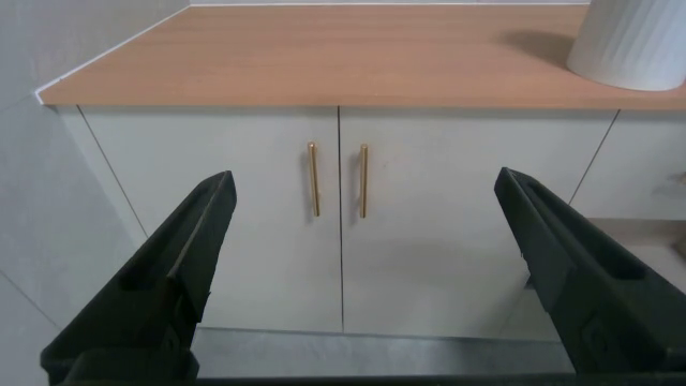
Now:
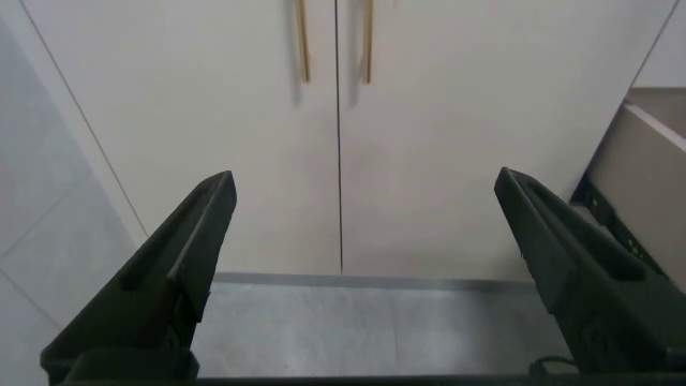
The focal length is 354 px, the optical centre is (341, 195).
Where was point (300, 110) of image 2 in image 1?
[311, 226]
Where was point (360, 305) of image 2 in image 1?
[358, 353]
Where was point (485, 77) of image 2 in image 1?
[453, 208]
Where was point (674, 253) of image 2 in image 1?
hidden
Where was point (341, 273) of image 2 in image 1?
[342, 329]
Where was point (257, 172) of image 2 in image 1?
[276, 263]
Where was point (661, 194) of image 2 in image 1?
hidden
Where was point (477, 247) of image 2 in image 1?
[454, 312]
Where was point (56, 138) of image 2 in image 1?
[120, 245]
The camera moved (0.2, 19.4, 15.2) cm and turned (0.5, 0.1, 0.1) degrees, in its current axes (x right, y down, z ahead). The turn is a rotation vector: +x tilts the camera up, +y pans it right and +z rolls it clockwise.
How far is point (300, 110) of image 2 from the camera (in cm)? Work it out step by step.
In image 1: (311, 226)
Lens distortion: small
Corrected for the turn = (311, 226) rotated by (-0.5, -0.1, -0.1) degrees = (310, 229)
Disparity in y = 229 - 110 = 119 px
Pixels from centre = 229 - 195 = 34 px
Depth = (focal length × move down - pixels from centre × move ahead) / disparity = (354 × 19.4 - 34 × 15.2) / 119 = (6867.6 - 516.8) / 119 = 6350.8 / 119 = 53.4 cm
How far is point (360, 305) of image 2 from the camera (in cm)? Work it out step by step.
In image 1: (358, 353)
Lens distortion: small
Corrected for the turn = (358, 353) rotated by (-0.5, -0.1, -0.1) degrees = (358, 357)
Disparity in y = 357 - 305 = 52 px
Pixels from centre = 357 - 195 = 162 px
Depth = (focal length × move down - pixels from centre × move ahead) / disparity = (354 × 19.4 - 162 × 15.2) / 52 = (6867.6 - 2462.4) / 52 = 4405.2 / 52 = 84.7 cm
